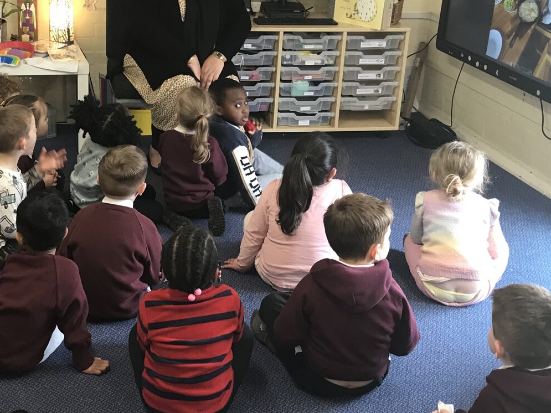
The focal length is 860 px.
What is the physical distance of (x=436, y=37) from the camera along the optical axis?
5.06 meters

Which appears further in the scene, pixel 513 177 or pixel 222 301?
pixel 513 177

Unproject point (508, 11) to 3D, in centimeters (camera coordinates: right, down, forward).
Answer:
(115, -97, 430)

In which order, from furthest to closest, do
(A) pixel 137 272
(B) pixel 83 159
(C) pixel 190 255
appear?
(B) pixel 83 159
(A) pixel 137 272
(C) pixel 190 255

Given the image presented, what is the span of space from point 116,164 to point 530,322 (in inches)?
52.8

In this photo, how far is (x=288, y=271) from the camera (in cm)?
312

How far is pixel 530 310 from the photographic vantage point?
2008mm

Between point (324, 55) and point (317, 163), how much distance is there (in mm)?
1912

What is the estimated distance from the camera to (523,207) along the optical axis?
4.17m

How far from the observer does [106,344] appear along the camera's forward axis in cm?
280

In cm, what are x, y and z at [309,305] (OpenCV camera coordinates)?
(9, 28, 249)

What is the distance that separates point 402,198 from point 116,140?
58.4 inches

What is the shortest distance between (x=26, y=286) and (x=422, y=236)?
148 centimetres

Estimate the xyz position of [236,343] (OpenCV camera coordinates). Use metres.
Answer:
(-0.12, 0.40, 2.52)

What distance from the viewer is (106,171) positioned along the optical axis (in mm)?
2697

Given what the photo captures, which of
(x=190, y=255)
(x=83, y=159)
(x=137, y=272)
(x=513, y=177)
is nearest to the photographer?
(x=190, y=255)

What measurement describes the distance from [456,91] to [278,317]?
2.83 m

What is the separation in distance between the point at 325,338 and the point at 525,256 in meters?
1.49

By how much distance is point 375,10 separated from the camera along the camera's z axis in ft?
15.4

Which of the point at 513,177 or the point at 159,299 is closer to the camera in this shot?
the point at 159,299

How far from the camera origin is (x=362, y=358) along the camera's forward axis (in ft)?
8.35

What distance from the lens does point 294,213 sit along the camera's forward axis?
2.99 meters

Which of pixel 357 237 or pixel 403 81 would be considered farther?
pixel 403 81
